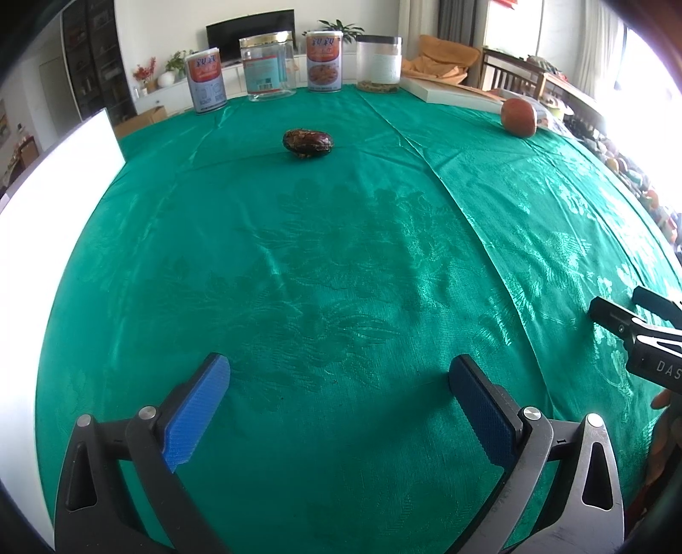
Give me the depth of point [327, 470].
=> approx. 8.6 cm
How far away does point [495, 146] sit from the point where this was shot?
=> approx. 26.2 cm
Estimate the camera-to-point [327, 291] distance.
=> approx. 13.7 cm
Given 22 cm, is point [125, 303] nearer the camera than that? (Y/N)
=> Y
